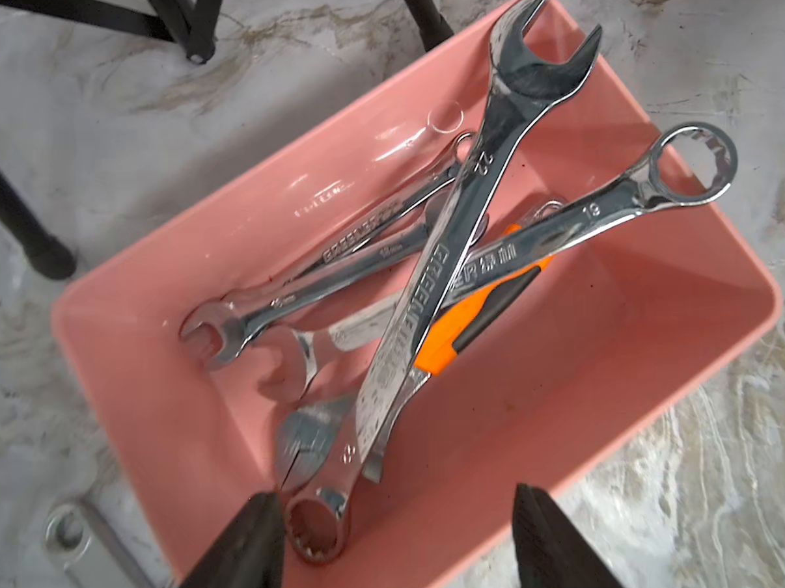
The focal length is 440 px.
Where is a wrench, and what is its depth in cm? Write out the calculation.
Pixel: (531, 84)
Opposite edges: (293, 545), (538, 57)
Span in pixels = sqrt((538 - 293)**2 + (545 - 57)**2) = 546 px
Physical span ~ 23.0 cm
Distance from the camera = focal length * physical span / span in pixels = 440 * 23.0 / 546 = 18.5 cm
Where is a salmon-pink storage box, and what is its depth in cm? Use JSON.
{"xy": [648, 306], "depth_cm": 22.8}
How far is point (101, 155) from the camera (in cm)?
25.9
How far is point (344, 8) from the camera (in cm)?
27.9
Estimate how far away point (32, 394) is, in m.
0.235
